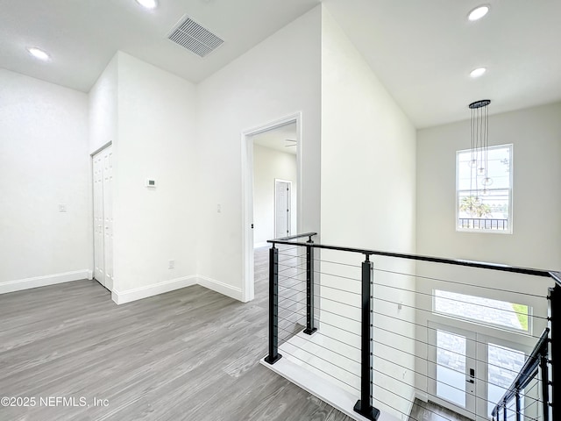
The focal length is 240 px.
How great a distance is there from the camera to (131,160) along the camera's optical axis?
3.12 m

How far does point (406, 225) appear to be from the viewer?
5273 mm

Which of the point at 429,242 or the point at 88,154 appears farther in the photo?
the point at 429,242

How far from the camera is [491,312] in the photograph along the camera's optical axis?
5.12m

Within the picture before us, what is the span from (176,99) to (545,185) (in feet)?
22.0

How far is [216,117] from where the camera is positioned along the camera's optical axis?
138 inches

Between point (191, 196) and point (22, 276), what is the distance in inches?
109

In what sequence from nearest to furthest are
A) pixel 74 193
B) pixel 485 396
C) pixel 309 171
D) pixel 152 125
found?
pixel 309 171, pixel 152 125, pixel 74 193, pixel 485 396

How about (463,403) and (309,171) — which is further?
(463,403)

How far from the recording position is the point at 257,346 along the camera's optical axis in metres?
2.19

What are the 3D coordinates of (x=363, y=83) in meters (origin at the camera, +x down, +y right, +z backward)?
(-1.73, 1.13, -3.28)

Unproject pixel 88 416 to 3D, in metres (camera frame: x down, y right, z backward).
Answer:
(1.26, -1.17, -1.47)

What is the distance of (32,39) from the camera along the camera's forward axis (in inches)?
111

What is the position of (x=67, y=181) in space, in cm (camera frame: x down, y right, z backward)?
(-48, -358, -401)

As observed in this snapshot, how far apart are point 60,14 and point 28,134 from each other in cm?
213

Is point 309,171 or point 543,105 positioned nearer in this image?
point 309,171

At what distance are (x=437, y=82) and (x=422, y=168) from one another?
2.56 m

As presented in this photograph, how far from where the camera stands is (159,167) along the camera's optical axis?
11.2ft

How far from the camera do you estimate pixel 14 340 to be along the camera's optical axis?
224 cm

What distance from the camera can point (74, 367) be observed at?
1900mm

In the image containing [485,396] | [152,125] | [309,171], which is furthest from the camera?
[485,396]

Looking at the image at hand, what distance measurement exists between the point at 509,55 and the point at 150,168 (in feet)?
16.2

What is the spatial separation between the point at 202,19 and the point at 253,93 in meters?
0.87
